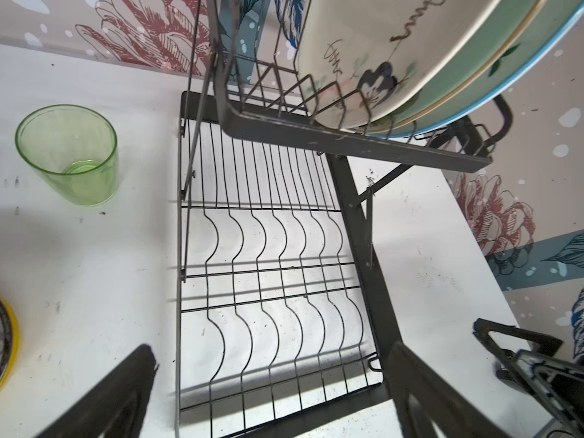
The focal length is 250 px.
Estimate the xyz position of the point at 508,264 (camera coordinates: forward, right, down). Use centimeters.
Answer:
(66.3, 53.0, 10.4)

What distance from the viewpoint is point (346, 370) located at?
14.31 inches

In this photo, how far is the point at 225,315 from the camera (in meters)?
0.312

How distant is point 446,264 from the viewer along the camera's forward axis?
1.865 feet

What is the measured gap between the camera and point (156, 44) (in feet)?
1.364

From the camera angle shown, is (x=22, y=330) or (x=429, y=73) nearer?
(x=429, y=73)

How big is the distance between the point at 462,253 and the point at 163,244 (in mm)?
634

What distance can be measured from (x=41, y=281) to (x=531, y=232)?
2.960 ft

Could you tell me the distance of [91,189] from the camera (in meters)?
0.252

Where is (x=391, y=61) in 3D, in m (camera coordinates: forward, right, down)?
(0.178, 0.069, -0.104)

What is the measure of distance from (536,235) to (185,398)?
0.767m

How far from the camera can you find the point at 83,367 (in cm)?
23.8

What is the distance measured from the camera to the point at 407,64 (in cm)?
16.6

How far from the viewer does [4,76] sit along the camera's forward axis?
0.300 m

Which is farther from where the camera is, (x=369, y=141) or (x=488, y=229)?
(x=488, y=229)

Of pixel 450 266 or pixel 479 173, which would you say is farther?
pixel 479 173

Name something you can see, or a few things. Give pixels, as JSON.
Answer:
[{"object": "green glass", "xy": [69, 155]}]

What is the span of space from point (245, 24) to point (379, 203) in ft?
1.382
